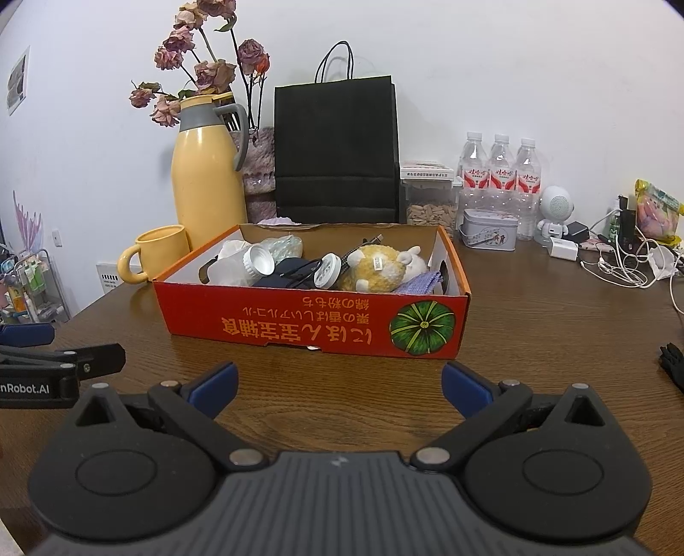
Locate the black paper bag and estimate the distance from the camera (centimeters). column 336, row 150, 59 cm
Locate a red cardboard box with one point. column 308, row 323
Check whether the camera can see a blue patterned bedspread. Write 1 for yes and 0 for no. 0
